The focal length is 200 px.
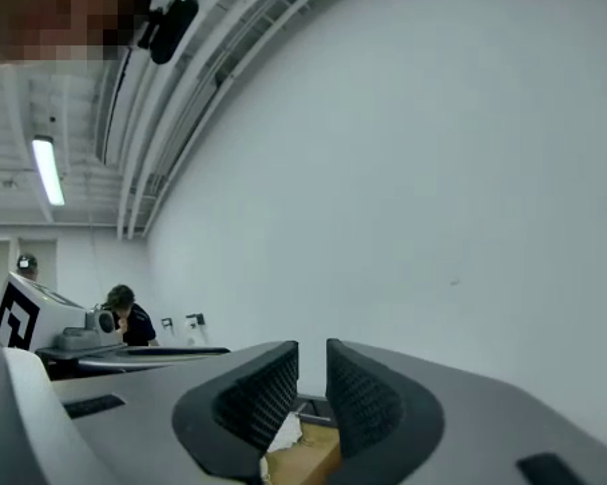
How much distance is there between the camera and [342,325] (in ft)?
2.399

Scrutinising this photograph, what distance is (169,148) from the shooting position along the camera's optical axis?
1.726 m

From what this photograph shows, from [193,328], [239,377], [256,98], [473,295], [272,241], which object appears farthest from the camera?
[193,328]

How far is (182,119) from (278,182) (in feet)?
4.350

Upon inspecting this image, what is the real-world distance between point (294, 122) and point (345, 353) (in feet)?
3.397

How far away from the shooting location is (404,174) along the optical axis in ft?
1.937

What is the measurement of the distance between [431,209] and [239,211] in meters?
1.003

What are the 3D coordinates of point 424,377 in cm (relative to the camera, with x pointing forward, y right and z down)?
(6.0, 4.5, 5.1)

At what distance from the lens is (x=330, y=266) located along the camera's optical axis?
77.1 centimetres

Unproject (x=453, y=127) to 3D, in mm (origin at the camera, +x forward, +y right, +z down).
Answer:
(481, 459, -354)

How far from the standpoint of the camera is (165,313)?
247.9cm

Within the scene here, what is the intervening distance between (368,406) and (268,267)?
96.9cm

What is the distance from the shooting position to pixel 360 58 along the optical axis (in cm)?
66.9

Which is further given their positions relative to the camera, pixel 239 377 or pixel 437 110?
pixel 437 110

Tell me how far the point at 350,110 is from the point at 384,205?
41.8cm

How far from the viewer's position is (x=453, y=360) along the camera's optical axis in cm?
47.3

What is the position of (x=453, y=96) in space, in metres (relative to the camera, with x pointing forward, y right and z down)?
(0.467, 0.477, -0.468)

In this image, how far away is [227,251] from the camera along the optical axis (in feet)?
4.172

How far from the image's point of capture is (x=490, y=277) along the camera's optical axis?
429 mm

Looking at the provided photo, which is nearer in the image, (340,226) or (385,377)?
(385,377)

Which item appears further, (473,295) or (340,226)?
(340,226)

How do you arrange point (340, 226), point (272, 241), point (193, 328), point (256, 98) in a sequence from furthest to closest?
point (193, 328) > point (256, 98) > point (272, 241) > point (340, 226)

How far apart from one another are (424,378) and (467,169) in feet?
2.125
